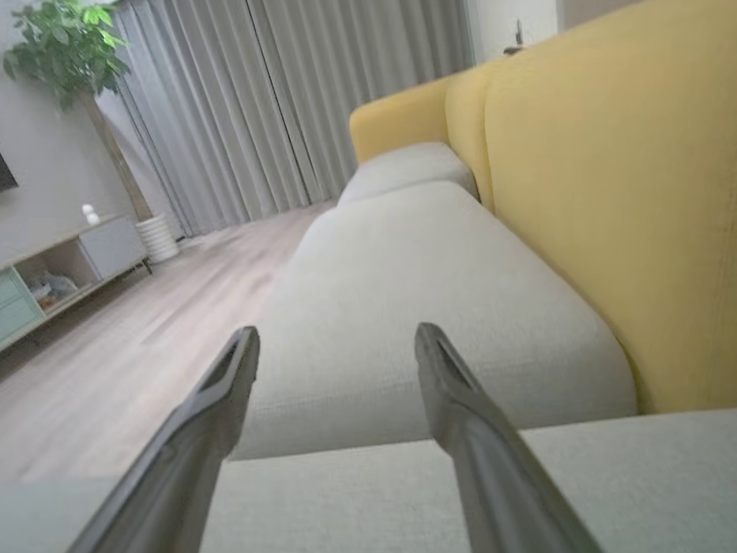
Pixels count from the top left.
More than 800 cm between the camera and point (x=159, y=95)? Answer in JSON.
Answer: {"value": false}
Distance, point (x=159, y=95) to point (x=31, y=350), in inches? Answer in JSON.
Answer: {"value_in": 95.6}
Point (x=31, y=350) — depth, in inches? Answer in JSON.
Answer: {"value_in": 78.4}
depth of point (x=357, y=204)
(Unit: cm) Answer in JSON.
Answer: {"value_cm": 137.4}
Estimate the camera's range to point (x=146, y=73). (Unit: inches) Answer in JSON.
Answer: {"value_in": 129.5}
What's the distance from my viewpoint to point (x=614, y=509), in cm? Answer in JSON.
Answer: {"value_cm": 25.6}
